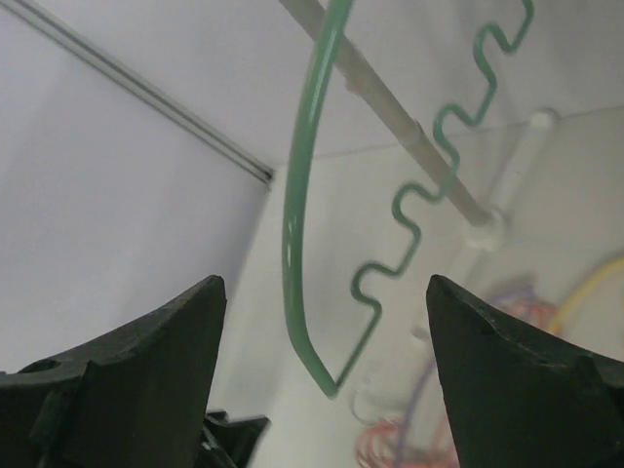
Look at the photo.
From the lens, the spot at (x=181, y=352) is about 105mm away.
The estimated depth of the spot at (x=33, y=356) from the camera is 716mm.
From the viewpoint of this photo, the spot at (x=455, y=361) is 114mm away.
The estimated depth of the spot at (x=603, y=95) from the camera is 516mm.
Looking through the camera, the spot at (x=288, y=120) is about 803mm away.
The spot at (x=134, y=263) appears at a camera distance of 834mm.
